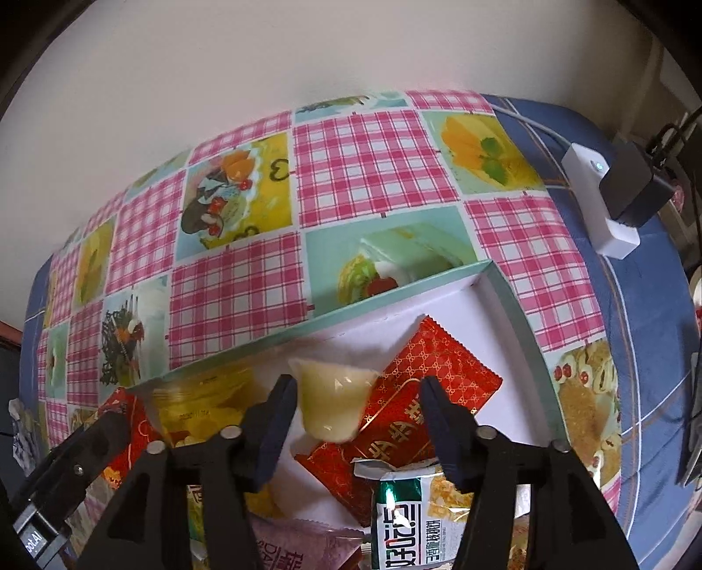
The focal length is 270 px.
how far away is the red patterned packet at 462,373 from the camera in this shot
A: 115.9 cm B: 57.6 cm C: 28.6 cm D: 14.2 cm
D
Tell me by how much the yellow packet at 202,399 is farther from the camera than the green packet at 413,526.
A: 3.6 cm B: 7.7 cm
A
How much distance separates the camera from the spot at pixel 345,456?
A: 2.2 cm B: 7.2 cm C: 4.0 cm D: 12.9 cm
D
